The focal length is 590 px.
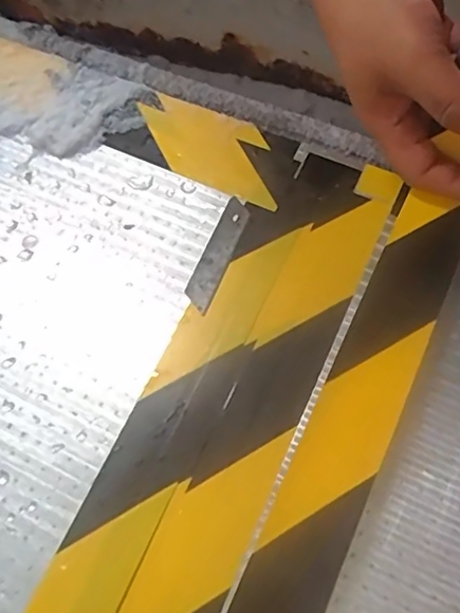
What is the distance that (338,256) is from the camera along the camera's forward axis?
34.7 cm

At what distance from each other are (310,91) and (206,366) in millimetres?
379

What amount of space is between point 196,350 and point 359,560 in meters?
0.133

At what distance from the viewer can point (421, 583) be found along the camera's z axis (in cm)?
28.9

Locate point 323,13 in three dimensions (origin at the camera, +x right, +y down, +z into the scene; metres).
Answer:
(0.046, -0.146, 0.275)

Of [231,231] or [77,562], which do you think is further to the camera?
[231,231]

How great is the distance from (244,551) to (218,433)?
0.057 m

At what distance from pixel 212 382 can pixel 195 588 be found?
96 mm

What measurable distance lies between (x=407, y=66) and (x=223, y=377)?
0.619 feet

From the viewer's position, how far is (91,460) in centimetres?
33.1

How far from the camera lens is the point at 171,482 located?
322mm

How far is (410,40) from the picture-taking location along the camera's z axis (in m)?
0.246

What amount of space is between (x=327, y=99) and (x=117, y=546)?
1.516ft

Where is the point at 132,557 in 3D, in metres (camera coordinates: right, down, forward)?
(-0.046, 0.120, 0.314)

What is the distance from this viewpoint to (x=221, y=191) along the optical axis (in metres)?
0.372

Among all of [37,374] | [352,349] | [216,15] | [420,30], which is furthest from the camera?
[216,15]

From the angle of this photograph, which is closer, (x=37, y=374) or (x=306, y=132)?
(x=37, y=374)

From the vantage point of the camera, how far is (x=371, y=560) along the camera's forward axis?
0.969 feet

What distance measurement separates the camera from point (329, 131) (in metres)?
0.392

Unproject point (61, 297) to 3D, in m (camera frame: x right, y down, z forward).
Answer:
(-0.099, -0.007, 0.366)

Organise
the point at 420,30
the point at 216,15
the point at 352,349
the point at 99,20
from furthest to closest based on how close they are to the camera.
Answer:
1. the point at 99,20
2. the point at 216,15
3. the point at 352,349
4. the point at 420,30

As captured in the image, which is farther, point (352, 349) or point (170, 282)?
point (170, 282)

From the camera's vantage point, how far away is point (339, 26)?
0.270 meters
